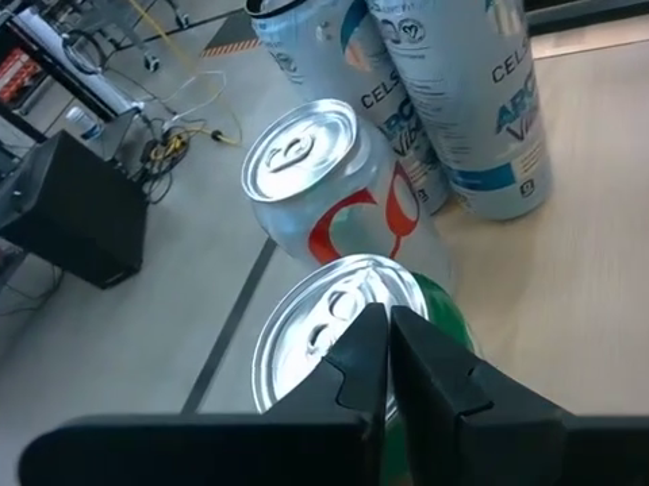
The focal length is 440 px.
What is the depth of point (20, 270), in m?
2.552
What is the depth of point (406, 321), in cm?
9.3
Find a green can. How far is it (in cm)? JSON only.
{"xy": [364, 278], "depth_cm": 13.0}
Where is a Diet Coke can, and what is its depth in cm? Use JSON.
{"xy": [327, 188], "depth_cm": 15.9}
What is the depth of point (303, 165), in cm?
16.7
